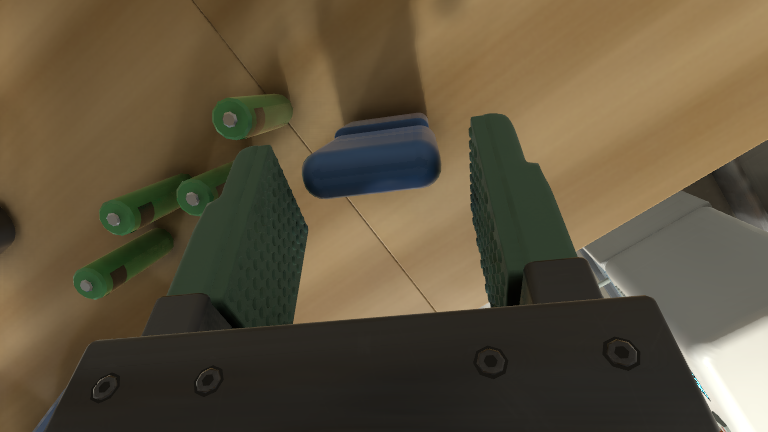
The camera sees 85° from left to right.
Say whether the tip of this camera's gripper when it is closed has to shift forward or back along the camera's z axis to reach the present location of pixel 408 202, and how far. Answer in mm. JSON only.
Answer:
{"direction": "forward", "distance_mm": 64}

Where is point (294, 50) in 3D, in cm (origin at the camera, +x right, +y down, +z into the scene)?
(-3.8, -7.0, 17.9)

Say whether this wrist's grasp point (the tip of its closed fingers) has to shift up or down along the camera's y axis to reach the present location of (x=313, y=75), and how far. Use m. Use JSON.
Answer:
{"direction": "up", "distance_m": 0.049}

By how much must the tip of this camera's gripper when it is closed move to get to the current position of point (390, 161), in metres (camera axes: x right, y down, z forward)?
(0.003, -0.003, -0.017)

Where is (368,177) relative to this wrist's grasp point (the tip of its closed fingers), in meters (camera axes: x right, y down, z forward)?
(-0.003, 0.001, -0.015)

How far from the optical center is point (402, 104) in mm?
182

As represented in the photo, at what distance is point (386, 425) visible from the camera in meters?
0.06

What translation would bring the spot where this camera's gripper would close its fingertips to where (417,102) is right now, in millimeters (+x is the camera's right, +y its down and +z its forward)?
(16, -37, 50)

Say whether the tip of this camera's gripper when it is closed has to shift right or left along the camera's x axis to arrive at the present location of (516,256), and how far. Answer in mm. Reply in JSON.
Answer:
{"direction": "right", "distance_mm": 27}

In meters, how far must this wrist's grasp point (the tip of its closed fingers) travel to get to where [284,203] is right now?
0.03

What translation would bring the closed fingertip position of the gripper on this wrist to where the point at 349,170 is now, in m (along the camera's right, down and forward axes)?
(-0.008, -0.001, -0.015)

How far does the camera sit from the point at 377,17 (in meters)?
0.17

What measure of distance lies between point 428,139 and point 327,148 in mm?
30

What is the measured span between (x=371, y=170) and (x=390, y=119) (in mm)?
56

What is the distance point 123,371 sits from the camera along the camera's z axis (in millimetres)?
69

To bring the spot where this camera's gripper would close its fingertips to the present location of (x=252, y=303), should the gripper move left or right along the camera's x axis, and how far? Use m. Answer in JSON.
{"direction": "left", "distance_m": 0.029}

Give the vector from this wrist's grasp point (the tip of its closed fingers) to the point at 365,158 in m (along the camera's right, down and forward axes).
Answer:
(-0.004, -0.004, -0.016)

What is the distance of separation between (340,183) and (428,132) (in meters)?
0.04

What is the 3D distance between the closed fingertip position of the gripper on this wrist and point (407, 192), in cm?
6.3

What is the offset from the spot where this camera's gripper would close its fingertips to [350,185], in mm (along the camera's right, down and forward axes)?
(-8, 3, -14)
